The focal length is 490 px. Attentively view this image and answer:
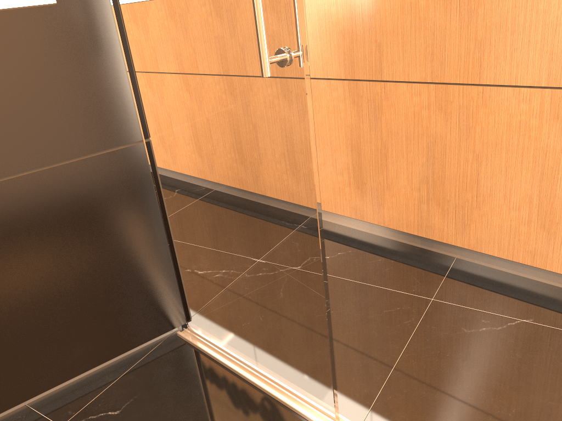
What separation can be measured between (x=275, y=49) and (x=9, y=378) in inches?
62.4

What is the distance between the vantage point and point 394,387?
1835 millimetres

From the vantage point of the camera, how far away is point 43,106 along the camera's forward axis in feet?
5.45

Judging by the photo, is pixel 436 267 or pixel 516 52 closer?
pixel 516 52

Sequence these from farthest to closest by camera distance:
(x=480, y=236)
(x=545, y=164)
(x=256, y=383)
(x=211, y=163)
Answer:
(x=480, y=236), (x=545, y=164), (x=256, y=383), (x=211, y=163)

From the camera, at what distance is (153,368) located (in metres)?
2.09

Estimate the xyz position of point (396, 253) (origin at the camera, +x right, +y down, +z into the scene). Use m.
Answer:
(0.65, 0.24, 2.72)

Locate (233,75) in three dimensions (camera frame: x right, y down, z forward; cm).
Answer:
(-14, -39, 139)

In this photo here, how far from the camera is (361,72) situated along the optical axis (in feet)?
8.29

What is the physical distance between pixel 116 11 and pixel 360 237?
1.85 metres

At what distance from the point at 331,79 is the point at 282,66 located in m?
1.51

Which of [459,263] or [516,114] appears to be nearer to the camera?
[516,114]

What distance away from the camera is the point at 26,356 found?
1.87 meters

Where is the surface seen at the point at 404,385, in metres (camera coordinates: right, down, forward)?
(0.47, 0.66, 1.84)

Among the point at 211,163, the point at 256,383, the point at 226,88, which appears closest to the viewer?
the point at 226,88

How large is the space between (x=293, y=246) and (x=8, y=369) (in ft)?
4.01

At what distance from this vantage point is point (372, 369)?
1.93m

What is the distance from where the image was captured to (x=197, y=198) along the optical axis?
1778 mm

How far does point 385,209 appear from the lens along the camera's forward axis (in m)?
2.76

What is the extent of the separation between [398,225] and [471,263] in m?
0.43

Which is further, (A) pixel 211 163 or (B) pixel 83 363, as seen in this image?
(B) pixel 83 363

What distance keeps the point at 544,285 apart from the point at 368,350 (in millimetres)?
950

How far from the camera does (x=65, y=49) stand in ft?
5.43
